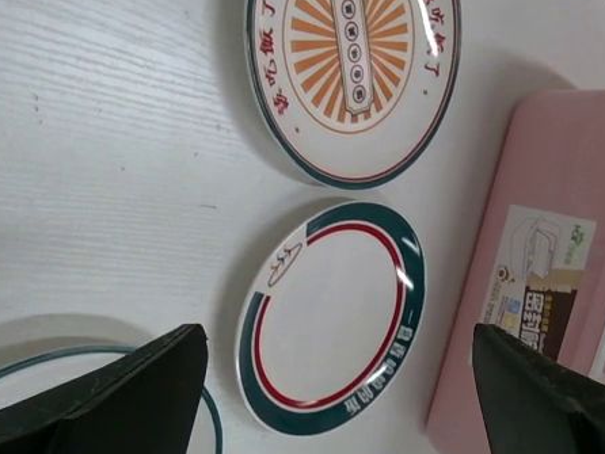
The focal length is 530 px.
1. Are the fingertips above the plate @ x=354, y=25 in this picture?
no
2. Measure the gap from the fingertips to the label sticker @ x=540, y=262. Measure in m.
0.331 metres
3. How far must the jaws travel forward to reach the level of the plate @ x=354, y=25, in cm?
24.4 centimetres
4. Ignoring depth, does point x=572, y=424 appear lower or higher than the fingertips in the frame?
lower
